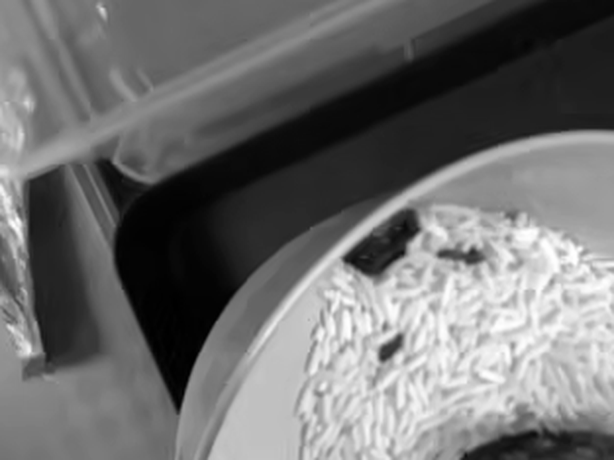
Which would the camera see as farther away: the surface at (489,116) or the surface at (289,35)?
The surface at (489,116) is the more distant one.

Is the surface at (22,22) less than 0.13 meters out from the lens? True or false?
false

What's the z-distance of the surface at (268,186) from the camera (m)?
0.246 meters or so.

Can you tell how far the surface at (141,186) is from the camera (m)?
That's 0.249 meters.

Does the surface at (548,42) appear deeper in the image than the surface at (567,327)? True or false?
true

